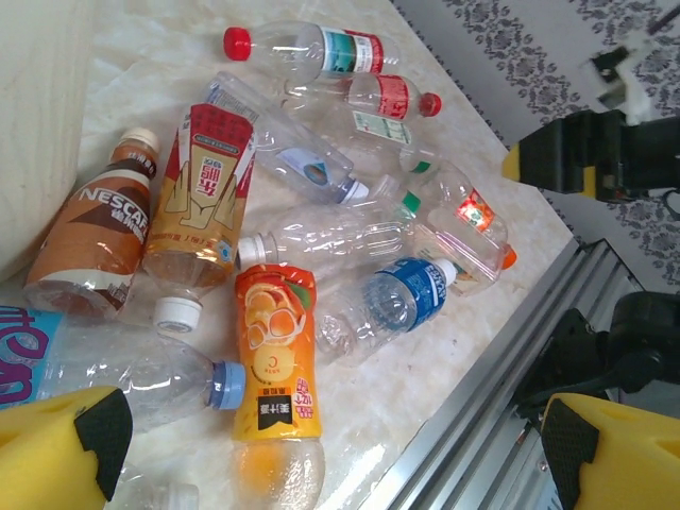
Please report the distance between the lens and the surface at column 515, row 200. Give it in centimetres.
Approximately 63.0 cm.
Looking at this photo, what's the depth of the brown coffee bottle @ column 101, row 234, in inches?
Approximately 10.3 in.
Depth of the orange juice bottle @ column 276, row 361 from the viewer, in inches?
Approximately 11.2 in.
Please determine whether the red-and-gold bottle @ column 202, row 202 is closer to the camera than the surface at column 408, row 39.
Yes.
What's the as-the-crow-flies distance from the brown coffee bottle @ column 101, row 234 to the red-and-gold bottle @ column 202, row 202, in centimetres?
Approximately 7.0 cm.
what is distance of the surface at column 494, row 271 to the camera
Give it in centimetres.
Approximately 45.7 cm.
